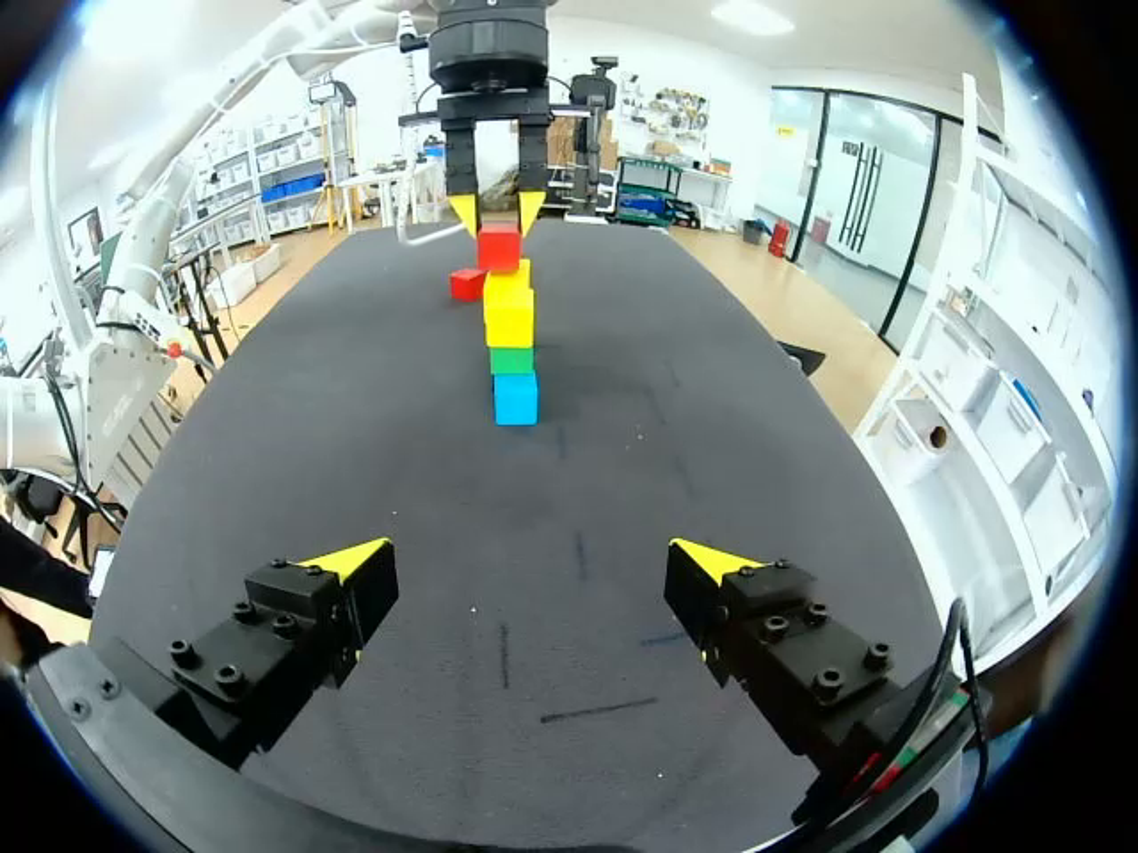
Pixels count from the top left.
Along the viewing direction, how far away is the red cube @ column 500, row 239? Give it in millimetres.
245 mm
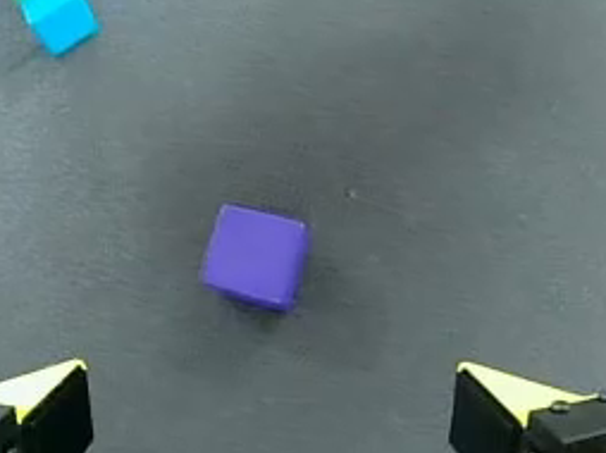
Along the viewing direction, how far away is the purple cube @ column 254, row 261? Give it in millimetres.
172 mm
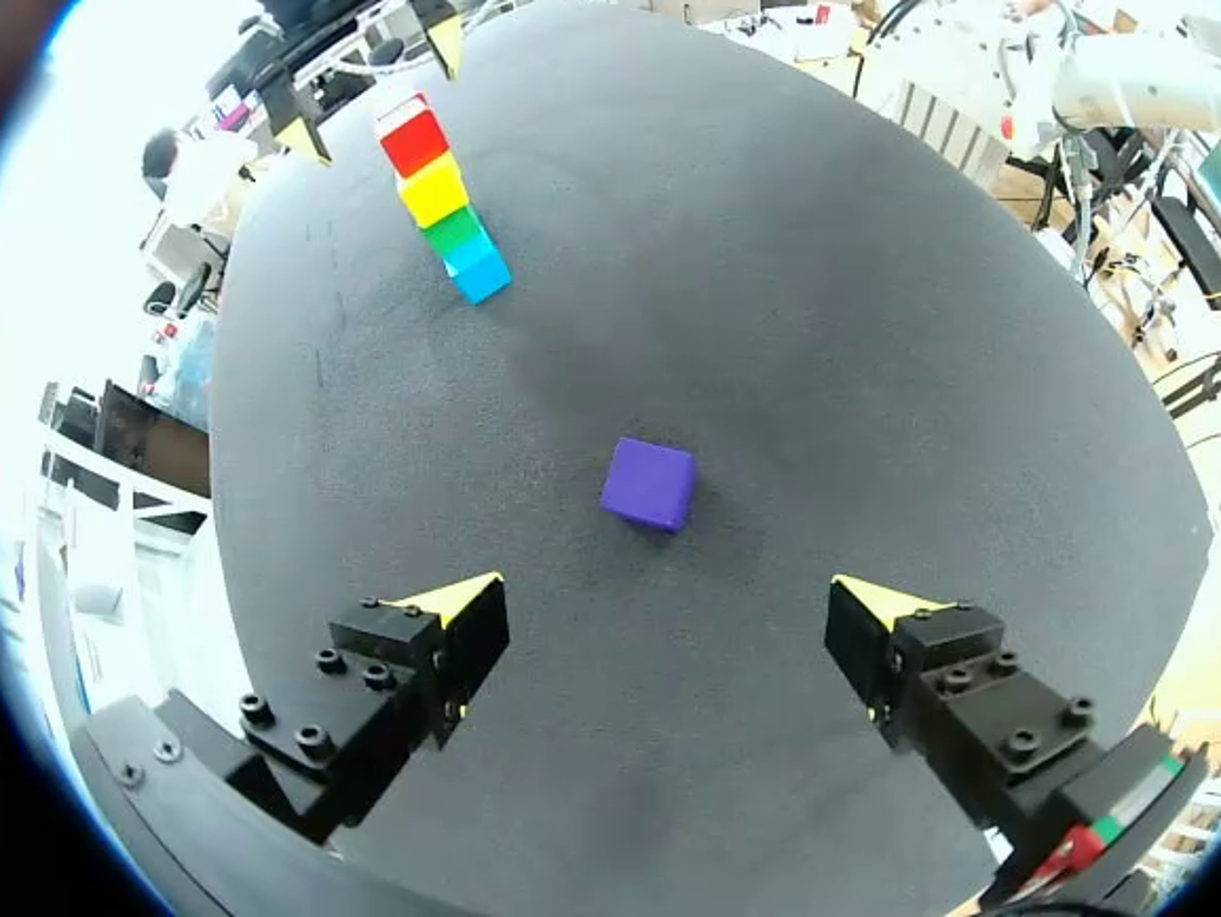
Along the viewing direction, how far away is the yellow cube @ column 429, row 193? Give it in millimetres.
185 mm
